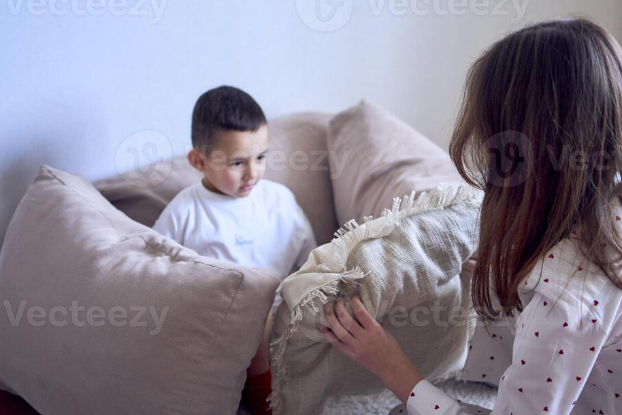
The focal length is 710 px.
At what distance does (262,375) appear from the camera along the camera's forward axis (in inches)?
58.9

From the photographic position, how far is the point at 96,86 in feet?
5.62

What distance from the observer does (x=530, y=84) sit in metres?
0.90

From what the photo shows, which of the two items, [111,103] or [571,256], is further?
[111,103]

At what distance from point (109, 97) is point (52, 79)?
135 millimetres

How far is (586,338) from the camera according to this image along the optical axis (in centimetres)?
87

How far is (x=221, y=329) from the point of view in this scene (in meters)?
1.18

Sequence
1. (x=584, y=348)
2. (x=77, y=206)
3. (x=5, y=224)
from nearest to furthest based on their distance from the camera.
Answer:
(x=584, y=348) < (x=77, y=206) < (x=5, y=224)

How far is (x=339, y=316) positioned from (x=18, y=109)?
0.96 m

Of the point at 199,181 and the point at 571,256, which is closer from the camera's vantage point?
the point at 571,256

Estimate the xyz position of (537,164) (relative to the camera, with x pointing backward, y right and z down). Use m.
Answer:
(-0.91, 0.30, -0.06)

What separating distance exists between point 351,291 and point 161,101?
2.89ft

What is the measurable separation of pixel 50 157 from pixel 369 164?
76cm

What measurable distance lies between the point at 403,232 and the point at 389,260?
65 millimetres

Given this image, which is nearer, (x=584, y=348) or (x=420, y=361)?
(x=584, y=348)

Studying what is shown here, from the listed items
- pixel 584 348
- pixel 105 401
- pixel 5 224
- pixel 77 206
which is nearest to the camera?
pixel 584 348

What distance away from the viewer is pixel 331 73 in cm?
202

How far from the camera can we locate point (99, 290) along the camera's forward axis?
1305 mm

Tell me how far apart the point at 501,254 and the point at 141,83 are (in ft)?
3.63

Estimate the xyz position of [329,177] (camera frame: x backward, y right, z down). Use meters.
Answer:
(-1.93, 0.05, -0.08)

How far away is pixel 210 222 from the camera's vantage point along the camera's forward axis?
1.62 meters

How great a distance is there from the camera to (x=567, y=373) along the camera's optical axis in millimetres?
884

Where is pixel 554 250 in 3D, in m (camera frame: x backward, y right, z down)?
(-0.91, 0.32, 0.06)
